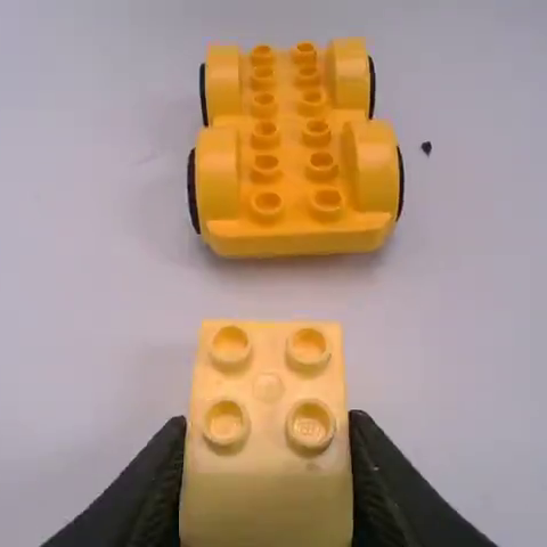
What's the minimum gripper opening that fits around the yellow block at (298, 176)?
6 cm
